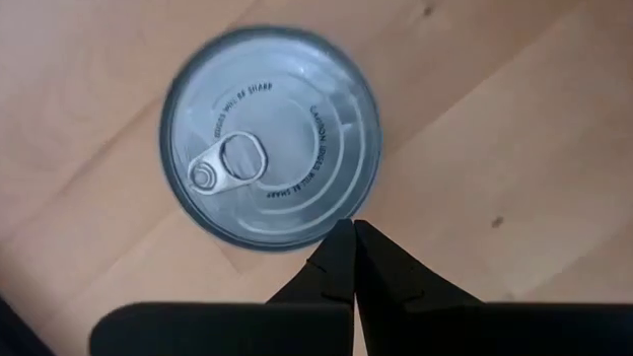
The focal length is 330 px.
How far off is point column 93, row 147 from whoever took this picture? The camera is 17 cm from point column 93, row 147.
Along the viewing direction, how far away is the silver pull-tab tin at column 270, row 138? Roughly 14 cm from the viewpoint.
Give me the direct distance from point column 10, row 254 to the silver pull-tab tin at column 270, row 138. Best guess: 17 cm.
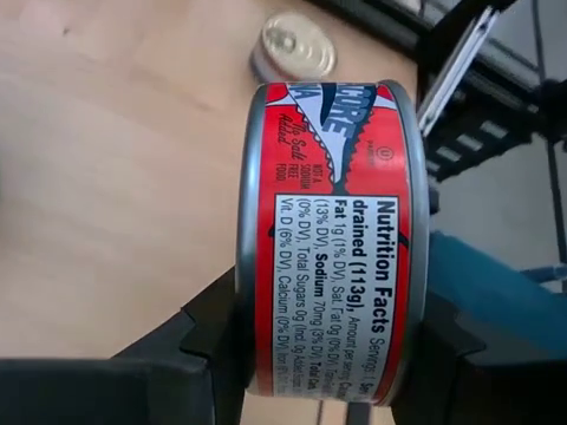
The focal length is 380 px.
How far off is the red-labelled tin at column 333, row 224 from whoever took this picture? The camera is 7 cm from the red-labelled tin at column 333, row 224.
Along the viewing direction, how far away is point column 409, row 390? Roughly 8 cm from the viewpoint.
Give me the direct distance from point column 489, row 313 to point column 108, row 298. Best guess: 62 cm.
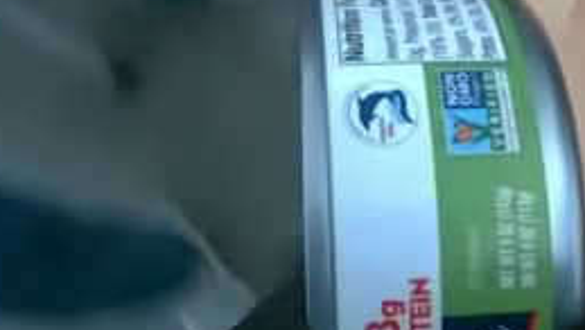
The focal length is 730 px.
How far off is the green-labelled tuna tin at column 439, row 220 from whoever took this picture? The camera is 8 cm from the green-labelled tuna tin at column 439, row 220.
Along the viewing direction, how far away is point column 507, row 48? Roughly 9 cm from the viewpoint.
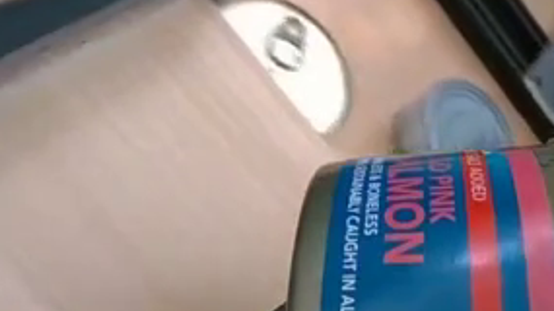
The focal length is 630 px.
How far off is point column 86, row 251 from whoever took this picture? The camera is 15 cm from point column 86, row 251.
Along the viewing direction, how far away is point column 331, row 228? Roughly 9 cm from the viewpoint.
